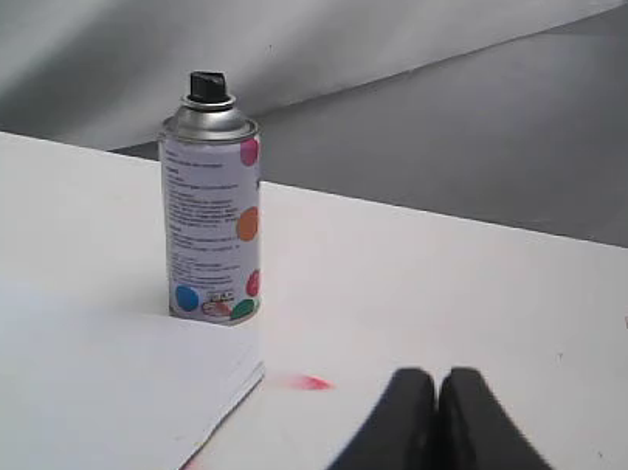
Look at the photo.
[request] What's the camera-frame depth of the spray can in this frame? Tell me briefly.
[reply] 457 mm or so.
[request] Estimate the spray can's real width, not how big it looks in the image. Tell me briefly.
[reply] Roughly 57 mm.
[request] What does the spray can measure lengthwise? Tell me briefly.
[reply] Somewhere around 161 mm.
